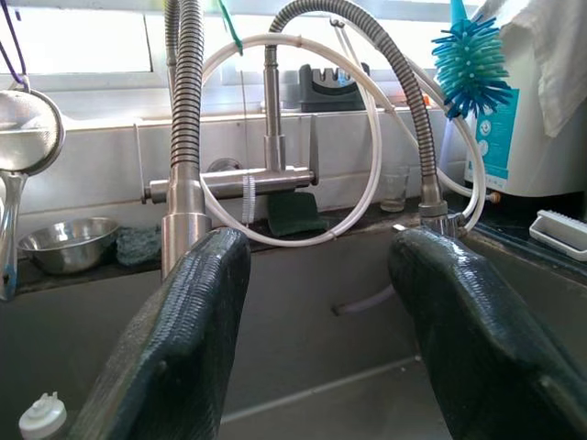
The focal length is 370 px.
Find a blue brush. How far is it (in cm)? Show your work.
Position in the image: (470, 63)
Opposite edges: (436, 63), (500, 50)
Span in the image = √((500 - 436)² + (63 - 50)²) = 65 px
True span ≈ 5.7 cm
Depth = focal length × true span / span in the image = 370 × 5.7 / 65 = 32.4 cm
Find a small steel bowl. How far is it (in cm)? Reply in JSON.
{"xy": [71, 247], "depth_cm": 33.9}
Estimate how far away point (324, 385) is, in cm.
49.5
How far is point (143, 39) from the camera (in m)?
0.450
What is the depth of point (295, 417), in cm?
45.9
